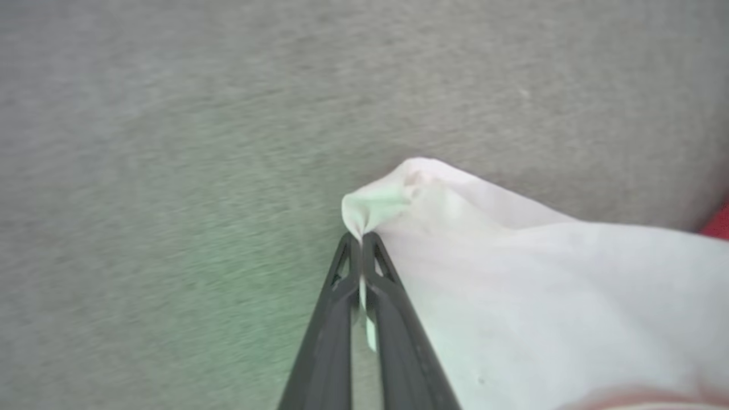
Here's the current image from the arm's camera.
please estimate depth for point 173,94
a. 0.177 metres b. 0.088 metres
b.

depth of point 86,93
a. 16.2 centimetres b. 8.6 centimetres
b.

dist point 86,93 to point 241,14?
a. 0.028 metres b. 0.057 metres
b.

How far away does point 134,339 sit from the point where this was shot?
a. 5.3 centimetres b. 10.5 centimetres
b.

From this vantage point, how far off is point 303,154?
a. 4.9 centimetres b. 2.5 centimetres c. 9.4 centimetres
c.

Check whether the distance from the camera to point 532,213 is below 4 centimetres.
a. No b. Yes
a.

